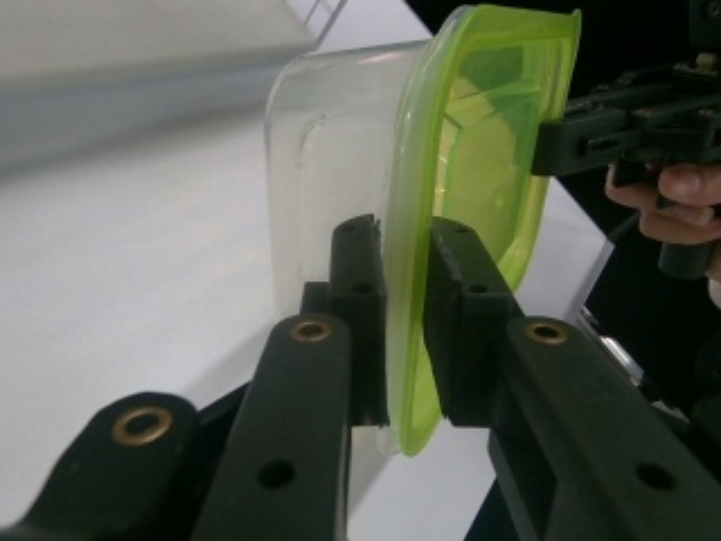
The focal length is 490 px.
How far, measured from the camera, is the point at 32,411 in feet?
0.580

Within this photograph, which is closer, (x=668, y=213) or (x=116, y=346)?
(x=116, y=346)

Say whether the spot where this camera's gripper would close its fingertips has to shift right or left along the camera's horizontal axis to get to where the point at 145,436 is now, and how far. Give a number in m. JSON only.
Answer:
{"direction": "left", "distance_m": 0.032}

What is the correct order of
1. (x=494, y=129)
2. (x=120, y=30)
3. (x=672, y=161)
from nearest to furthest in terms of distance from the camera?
1. (x=494, y=129)
2. (x=672, y=161)
3. (x=120, y=30)

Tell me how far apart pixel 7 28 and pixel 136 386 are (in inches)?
7.16

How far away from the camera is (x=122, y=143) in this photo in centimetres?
25.2

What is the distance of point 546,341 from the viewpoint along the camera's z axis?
73 mm

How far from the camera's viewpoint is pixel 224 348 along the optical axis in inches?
8.96

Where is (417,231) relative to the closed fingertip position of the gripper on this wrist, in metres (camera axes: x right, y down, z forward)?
(0.006, -0.004, -0.006)

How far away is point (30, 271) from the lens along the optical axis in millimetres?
199

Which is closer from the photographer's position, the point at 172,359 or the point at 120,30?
the point at 172,359

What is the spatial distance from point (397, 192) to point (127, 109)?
0.731 ft

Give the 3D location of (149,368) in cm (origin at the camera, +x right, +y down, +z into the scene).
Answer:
(-8.8, 4.1, 20.5)

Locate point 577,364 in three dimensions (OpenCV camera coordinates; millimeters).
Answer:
(30, 13, 68)

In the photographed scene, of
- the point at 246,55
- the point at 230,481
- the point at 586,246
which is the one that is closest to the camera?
the point at 230,481

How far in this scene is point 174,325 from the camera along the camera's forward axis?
22.0cm

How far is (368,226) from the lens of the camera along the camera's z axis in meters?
0.111

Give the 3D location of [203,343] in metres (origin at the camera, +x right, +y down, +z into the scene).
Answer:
(-0.071, 0.033, 0.223)

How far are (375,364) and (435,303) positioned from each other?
2.1cm

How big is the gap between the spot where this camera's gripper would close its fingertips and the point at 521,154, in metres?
0.124

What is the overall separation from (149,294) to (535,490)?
195 mm

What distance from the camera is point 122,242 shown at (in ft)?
0.743

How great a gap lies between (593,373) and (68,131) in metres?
0.258

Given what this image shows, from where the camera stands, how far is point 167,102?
0.283 meters

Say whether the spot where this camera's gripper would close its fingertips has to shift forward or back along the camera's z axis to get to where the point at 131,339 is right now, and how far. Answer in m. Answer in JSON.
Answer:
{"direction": "forward", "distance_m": 0.100}

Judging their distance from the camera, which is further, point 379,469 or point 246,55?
point 246,55

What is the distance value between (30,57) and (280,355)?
0.245 m
